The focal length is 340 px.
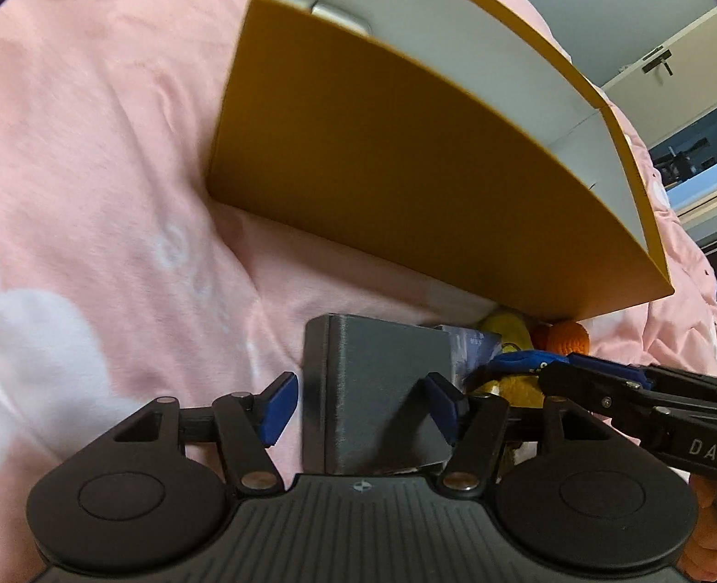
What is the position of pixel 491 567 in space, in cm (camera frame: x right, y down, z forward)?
(2.1, 4.3, 3.7)

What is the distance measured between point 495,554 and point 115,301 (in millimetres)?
113

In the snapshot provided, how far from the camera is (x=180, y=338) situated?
0.332 ft

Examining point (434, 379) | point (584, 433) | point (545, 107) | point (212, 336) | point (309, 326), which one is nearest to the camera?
point (584, 433)

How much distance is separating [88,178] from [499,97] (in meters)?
0.349

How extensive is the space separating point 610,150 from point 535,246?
0.206 metres

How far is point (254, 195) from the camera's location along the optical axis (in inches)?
6.04

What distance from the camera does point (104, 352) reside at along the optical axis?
8.1 cm

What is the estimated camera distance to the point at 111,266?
85 mm

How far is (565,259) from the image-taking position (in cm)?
17.0

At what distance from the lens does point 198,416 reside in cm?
8.4

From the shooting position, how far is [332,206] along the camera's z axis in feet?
0.517

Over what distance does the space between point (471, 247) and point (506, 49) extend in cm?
22.1

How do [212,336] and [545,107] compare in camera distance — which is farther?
[545,107]

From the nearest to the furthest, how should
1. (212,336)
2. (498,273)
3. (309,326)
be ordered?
(212,336) < (309,326) < (498,273)

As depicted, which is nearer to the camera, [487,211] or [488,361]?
[487,211]

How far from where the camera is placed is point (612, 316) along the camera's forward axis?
253 millimetres

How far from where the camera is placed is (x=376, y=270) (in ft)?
0.638

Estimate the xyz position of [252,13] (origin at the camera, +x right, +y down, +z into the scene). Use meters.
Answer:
(-0.031, -0.080, 0.071)

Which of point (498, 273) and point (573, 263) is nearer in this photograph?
point (573, 263)

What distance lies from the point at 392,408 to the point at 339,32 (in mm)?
138

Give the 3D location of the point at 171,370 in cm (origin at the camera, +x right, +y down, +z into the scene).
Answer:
(-6.1, 2.5, 9.8)

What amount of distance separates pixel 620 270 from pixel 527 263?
6.6cm
